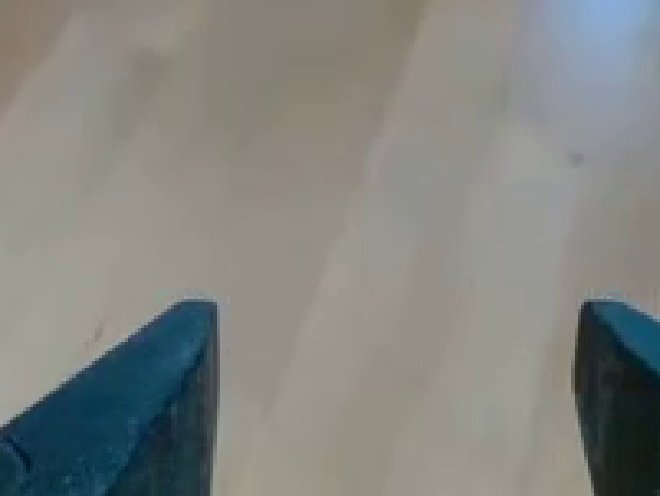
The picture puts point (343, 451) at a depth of 38.9 cm.
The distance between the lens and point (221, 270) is 41.0 cm.
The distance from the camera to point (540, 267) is 46.6 cm.
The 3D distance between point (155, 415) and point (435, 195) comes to 39.5 cm.
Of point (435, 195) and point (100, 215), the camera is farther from point (435, 195).
